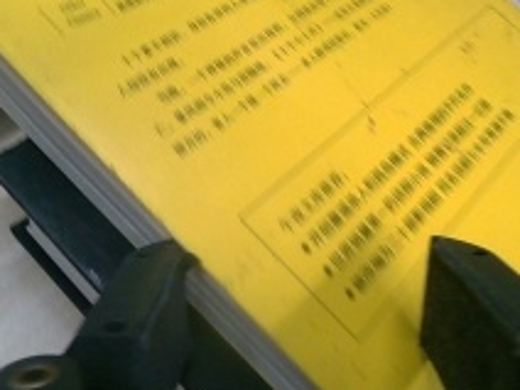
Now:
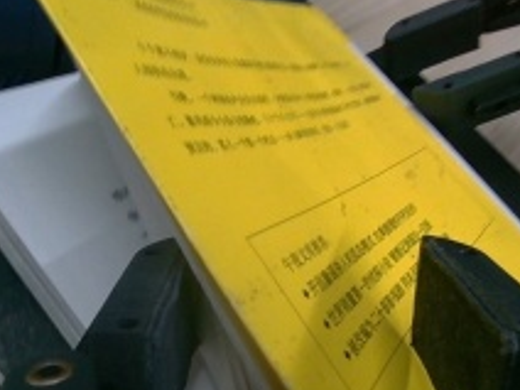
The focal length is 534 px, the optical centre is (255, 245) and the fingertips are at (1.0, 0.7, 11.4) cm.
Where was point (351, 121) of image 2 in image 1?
[394, 1]
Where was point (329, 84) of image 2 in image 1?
out of view
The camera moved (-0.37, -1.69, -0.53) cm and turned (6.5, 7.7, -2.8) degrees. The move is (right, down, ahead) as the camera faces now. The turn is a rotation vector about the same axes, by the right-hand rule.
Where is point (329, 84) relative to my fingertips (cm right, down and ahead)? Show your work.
In image 1: out of view, so can't triangulate
Depth by eye ≈ 18.0 cm
Right of the camera = (x - centre x) * depth / focal length = (329 - 255) * 18.0 / 534 = 2.5 cm
Down from the camera = (y - centre y) * depth / focal length = (84 - 245) * 18.0 / 534 = -5.4 cm
From the fingertips = (right, down, depth) - fingertips = (2.5, -5.4, 18.0) - (1.0, 0.7, 11.4) = (1.5, -6.1, 6.6) cm
Between the fingers? no
